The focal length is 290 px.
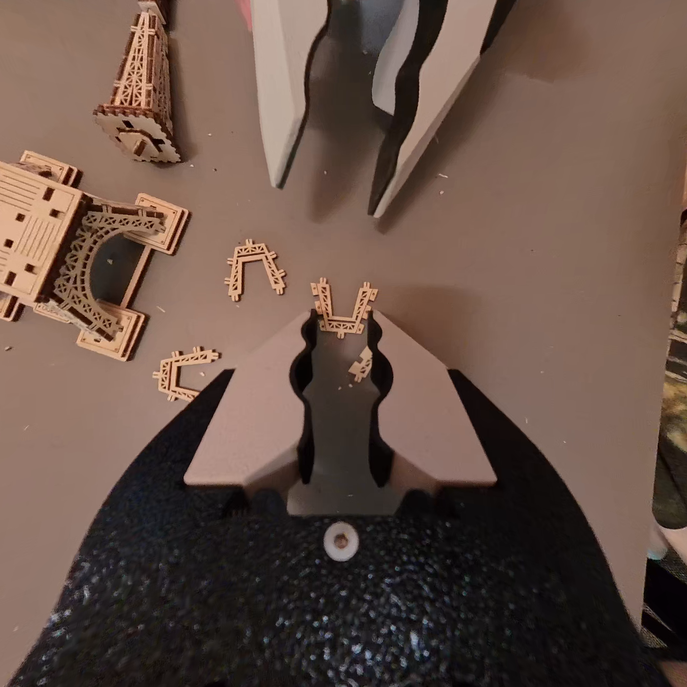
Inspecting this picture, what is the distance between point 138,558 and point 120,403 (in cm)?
12.3

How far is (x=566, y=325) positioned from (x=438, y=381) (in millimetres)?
122

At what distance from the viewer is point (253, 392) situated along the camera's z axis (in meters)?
0.086

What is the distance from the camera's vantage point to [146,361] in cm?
14.8

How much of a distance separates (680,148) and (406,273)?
0.601 ft

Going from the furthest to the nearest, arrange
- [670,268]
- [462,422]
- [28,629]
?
[670,268] → [28,629] → [462,422]

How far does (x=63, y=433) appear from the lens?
5.66 inches

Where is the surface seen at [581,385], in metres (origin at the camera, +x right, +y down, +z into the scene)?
(0.134, 0.024, 0.162)

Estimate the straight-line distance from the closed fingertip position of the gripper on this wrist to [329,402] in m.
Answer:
0.046

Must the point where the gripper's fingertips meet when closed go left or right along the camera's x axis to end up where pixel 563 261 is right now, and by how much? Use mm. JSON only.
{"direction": "right", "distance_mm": 126}

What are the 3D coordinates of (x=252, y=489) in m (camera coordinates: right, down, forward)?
(-0.020, 0.032, 0.063)

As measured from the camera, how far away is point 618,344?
164 mm

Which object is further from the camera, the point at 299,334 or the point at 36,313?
the point at 36,313

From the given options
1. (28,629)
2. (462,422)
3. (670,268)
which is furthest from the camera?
(670,268)

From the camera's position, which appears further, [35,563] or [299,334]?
[35,563]

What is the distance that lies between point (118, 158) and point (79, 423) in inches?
5.44

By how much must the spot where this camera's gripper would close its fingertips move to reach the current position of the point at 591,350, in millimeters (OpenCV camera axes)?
(140, 18, 10)

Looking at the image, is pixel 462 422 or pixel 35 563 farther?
pixel 35 563

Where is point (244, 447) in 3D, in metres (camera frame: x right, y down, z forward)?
(-0.024, 0.025, 0.071)

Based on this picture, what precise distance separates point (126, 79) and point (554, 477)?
0.223 metres

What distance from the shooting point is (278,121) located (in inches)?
3.88

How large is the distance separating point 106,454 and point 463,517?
0.169 m

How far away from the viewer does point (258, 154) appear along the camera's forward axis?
157 mm

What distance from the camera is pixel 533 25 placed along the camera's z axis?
169mm

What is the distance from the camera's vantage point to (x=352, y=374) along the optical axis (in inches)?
6.09

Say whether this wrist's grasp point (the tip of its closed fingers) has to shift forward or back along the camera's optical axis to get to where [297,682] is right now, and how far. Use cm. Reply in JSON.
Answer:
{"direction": "back", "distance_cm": 11.6}

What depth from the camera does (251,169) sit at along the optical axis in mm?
156
